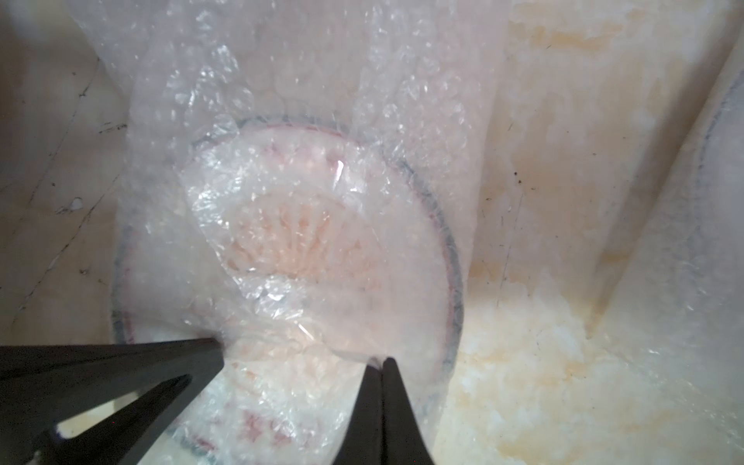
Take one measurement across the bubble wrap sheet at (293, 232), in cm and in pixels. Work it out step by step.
Real span: about 20.6 cm
Edges: (120, 232), (474, 232)
Span in pixels = 474 - 120 = 354 px
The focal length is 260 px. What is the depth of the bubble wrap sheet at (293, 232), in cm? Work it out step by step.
Distance = focal length * real span / span in pixels = 260 * 20.6 / 354 = 15.1 cm
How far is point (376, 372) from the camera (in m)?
0.087
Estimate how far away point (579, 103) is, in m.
0.172
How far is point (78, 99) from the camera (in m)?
0.145
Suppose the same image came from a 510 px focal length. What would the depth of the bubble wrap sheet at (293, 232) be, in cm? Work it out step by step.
Distance = focal length * real span / span in pixels = 510 * 20.6 / 354 = 29.7 cm
